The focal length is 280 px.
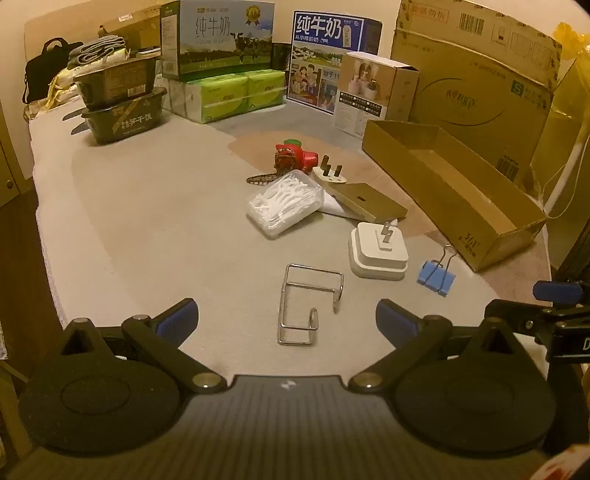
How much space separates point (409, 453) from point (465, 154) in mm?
614

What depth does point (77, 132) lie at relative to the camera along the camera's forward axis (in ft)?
1.769

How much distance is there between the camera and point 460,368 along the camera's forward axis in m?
0.055

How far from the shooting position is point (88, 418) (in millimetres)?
37

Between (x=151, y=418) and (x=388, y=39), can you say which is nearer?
(x=151, y=418)

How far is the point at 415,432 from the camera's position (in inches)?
1.58

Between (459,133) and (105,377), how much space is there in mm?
694

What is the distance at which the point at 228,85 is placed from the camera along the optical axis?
548mm

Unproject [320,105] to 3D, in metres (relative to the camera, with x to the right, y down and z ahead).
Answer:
(0.089, -0.350, 0.690)

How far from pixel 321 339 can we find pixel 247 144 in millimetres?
387

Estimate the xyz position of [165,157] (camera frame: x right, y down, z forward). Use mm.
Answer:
(-219, -136, 446)

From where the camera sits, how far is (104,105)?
0.435m

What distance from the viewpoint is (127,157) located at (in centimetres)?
44.4

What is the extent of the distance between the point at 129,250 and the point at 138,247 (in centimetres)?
1.1

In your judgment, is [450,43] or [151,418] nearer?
[151,418]

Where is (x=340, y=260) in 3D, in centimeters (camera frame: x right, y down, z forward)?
(5.9, 3.0, 30.4)

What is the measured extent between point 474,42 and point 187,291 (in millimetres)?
695

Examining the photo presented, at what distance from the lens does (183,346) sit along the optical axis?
21.3 cm

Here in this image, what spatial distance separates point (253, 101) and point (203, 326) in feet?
1.886

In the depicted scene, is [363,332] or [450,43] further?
[450,43]

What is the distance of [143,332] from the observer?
3.08 inches

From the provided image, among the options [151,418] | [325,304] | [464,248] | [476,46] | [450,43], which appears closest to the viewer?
[151,418]

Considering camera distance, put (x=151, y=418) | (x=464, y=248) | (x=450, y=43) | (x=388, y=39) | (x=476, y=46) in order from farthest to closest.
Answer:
(x=388, y=39) > (x=450, y=43) > (x=476, y=46) > (x=464, y=248) > (x=151, y=418)
